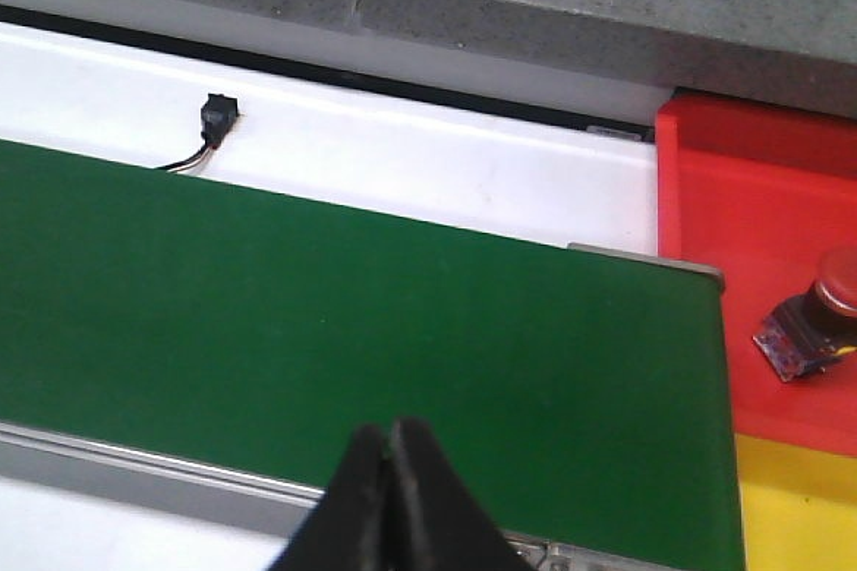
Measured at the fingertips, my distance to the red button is 13.1 in.
